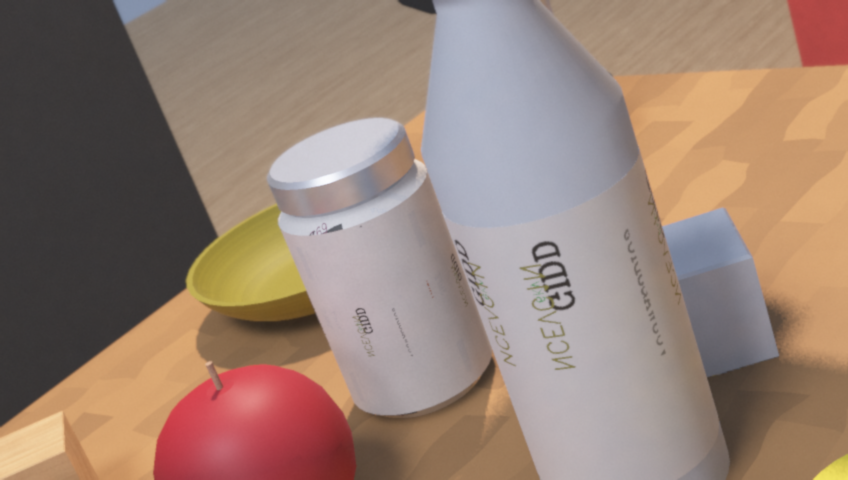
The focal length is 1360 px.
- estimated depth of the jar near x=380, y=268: 50 centimeters.
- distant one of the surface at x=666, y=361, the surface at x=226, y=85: The surface at x=226, y=85.
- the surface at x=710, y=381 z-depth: 49 centimeters.
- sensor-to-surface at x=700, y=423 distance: 42 centimeters.
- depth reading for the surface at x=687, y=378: 42 centimeters.
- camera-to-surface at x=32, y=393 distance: 106 centimeters.
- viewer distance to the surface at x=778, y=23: 320 centimeters.
